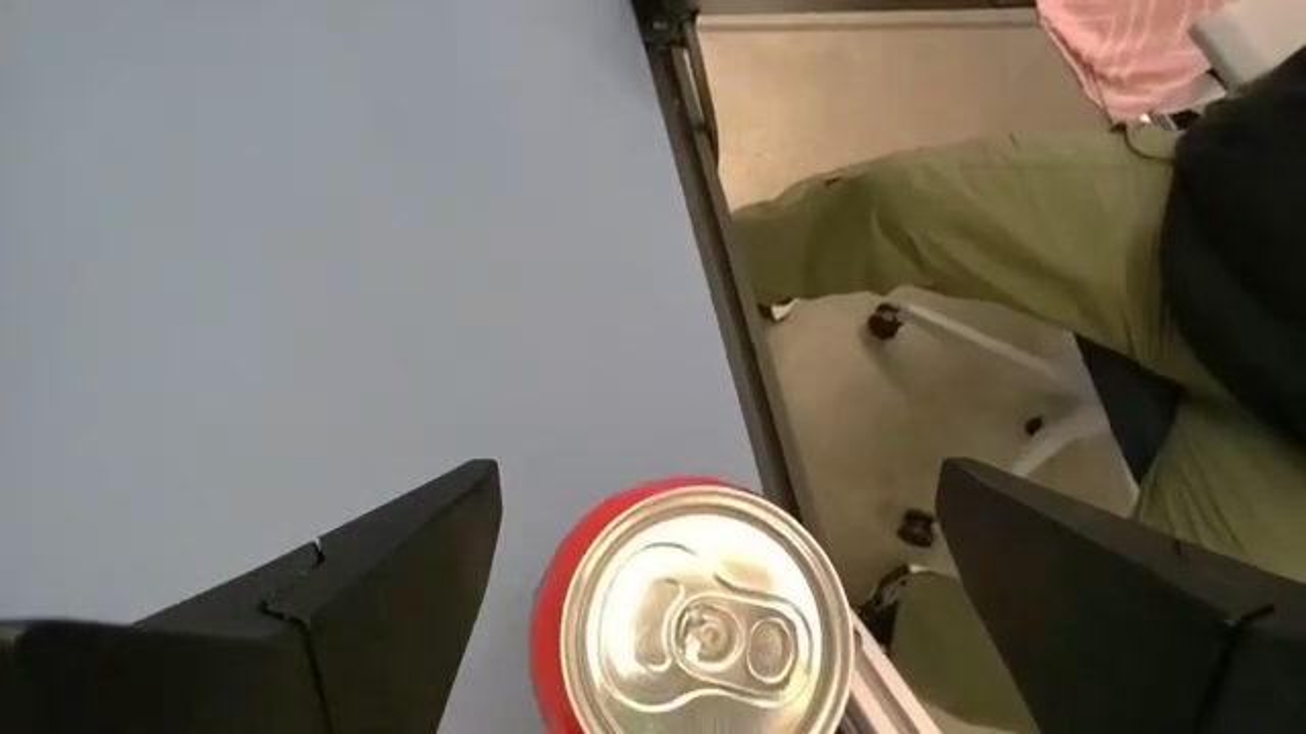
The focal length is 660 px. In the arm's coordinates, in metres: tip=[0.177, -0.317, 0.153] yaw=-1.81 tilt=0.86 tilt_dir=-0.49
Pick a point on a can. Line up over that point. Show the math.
Can: pixel (690, 620)
Where the gripper would land: (668, 533)
Offset right in the image ≈ 0.001 m
Offset up in the image ≈ -0.018 m
Image right, in the arm's axes = (cos(yaw), sin(yaw)) = (cos(-1.81), sin(-1.81)) = (-0.237, -0.972)
Image up, in the arm's axes = (-sin(yaw), cos(yaw)) = (0.972, -0.237)
Move = offset right · image right + offset up · image up = 0.001 · (-0.237, -0.972) + (-0.018) · (0.972, -0.237) = (-0.018, 0.003) m
Target = tip + move = (0.177, -0.317) + (-0.018, 0.003) = (0.159, -0.314) m
Length of the move = √((-0.018)² + 0.003²) = 0.018 m
Lined up before the move (within 0.02 m)? 0.018 < 0.02, so yes
